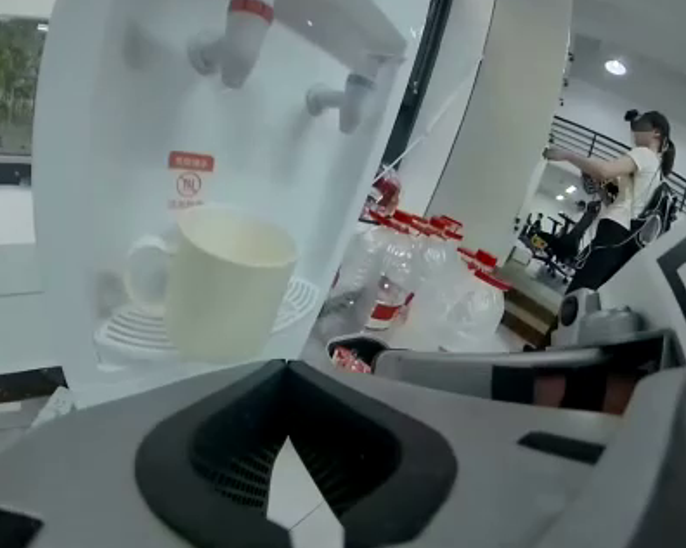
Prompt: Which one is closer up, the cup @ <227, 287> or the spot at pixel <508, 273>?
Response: cup @ <227, 287>

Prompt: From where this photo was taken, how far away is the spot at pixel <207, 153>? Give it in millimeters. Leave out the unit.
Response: 160

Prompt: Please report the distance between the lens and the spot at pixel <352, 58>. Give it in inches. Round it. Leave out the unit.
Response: 8

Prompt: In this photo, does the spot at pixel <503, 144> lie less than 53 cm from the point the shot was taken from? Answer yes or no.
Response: no

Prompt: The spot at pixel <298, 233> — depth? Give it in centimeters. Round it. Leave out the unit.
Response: 29

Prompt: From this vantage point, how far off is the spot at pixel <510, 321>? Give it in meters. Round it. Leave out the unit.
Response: 1.87

